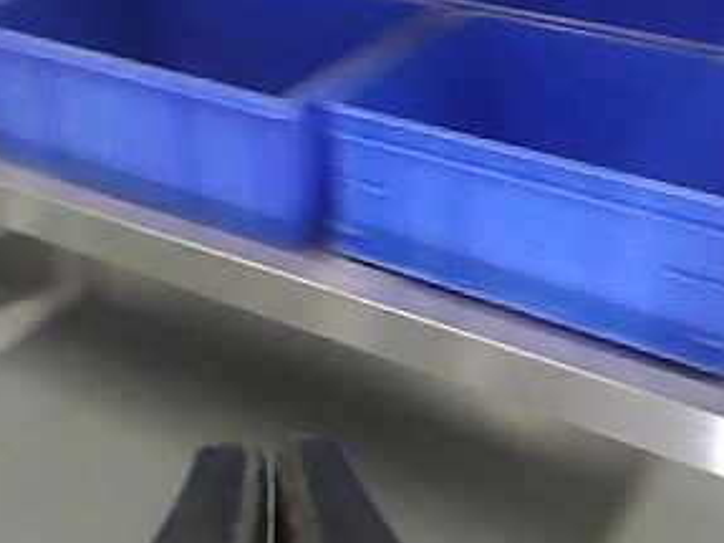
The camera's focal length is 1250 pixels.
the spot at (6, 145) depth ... 56 in.
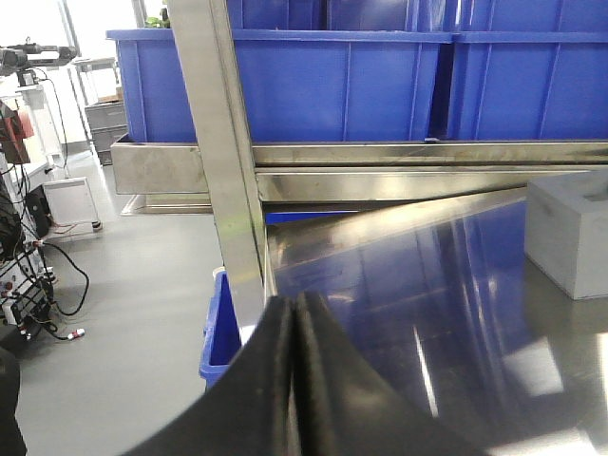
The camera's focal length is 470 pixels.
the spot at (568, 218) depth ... 15 in.
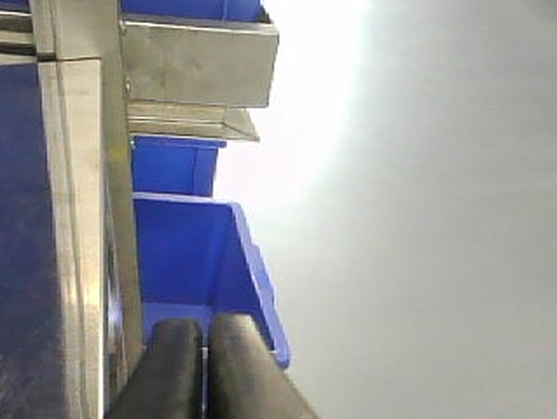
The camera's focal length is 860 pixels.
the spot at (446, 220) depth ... 78 in.
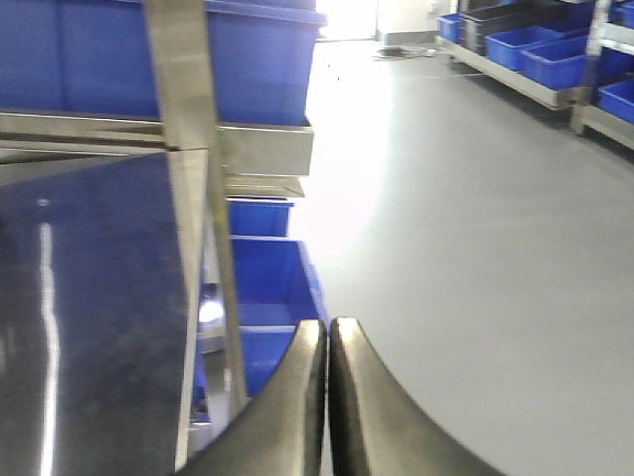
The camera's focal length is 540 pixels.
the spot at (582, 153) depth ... 110 in.
